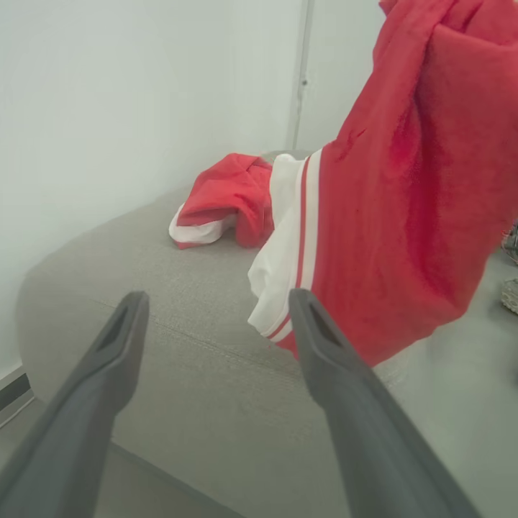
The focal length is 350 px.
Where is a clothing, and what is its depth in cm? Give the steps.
Position in the image: (398, 203)
Edges: (342, 128), (508, 227)
Size in the image = √((508 − 342)² + (227 − 128)²) = 193 px
Actual size ≈ 10.9 cm
Depth = focal length × actual size / size in the image = 350 × 10.9 / 193 = 19.8 cm
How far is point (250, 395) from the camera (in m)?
0.351
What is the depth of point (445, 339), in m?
0.911
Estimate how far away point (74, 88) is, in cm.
63.4
